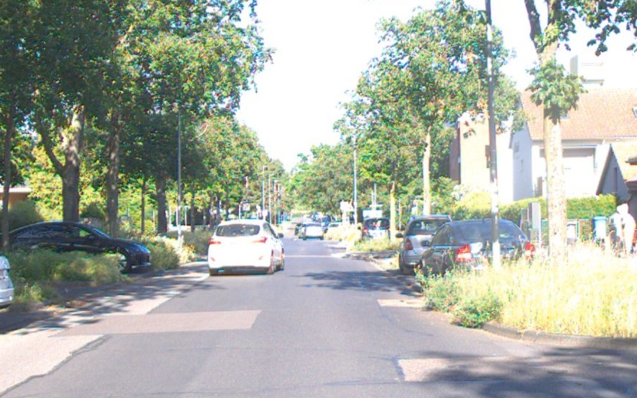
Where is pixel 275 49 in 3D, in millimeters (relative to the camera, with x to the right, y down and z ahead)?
(-1666, -5472, 48092)

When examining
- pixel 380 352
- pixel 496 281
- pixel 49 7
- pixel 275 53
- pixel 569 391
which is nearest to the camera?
pixel 569 391

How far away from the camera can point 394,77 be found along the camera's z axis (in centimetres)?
3960

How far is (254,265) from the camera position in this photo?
34.5 meters

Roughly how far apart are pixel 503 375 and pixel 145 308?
37.2ft

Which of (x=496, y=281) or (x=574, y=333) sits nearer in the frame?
(x=574, y=333)

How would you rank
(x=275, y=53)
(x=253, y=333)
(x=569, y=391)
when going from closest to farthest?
(x=569, y=391)
(x=253, y=333)
(x=275, y=53)

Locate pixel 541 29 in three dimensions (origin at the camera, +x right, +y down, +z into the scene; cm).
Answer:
(344, -247, 1921)

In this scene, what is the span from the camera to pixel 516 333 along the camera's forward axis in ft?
53.4

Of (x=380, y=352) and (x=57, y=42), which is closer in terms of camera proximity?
(x=380, y=352)

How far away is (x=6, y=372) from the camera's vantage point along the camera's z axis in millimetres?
13109

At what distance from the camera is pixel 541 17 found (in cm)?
1922

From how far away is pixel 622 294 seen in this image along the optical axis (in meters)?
15.2

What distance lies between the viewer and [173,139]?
57.1 meters

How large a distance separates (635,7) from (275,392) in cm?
1121

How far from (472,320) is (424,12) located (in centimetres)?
2437

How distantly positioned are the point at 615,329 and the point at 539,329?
1184 mm

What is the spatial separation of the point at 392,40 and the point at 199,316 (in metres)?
22.8

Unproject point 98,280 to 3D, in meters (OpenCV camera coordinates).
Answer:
(-5.41, 1.91, 30.84)

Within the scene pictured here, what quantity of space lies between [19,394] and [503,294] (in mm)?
8268

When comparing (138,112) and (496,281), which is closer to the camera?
(496,281)

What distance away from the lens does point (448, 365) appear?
12.5 meters

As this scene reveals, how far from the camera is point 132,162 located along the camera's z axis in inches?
2221
